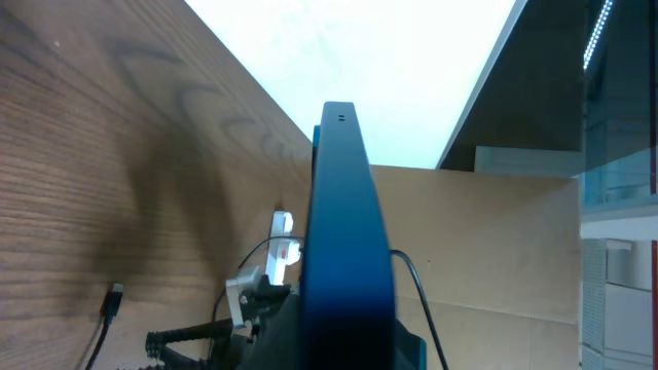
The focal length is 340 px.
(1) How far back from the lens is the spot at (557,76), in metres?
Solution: Its depth is about 0.854 m.
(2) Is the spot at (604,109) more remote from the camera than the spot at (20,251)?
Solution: Yes.
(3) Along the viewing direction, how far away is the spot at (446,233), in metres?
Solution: 1.006 m or so.
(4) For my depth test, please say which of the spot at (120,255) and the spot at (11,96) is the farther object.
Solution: The spot at (120,255) is the farther one.
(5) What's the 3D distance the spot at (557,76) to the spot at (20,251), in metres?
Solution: The distance is about 1.067 m.
